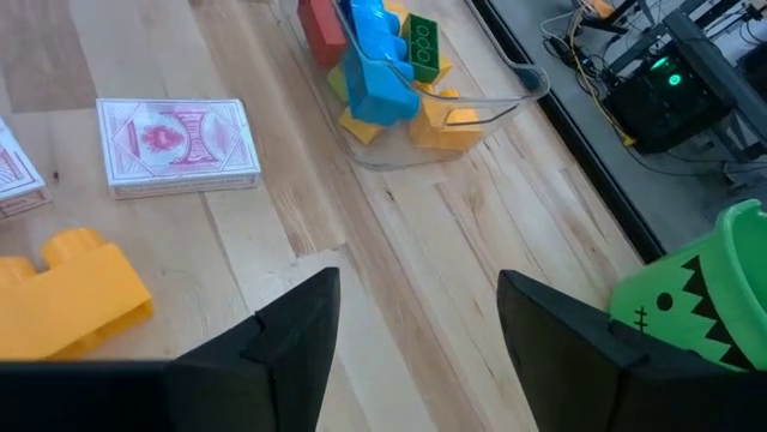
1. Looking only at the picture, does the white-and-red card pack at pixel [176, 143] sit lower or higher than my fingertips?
higher
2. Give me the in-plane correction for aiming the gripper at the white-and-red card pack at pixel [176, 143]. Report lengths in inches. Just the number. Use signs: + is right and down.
(-5.9, -0.4)
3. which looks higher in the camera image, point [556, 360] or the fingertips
the fingertips
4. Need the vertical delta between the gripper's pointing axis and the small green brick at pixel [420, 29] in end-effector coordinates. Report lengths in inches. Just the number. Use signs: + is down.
-3.7
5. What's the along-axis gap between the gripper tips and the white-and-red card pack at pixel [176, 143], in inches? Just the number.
6.5
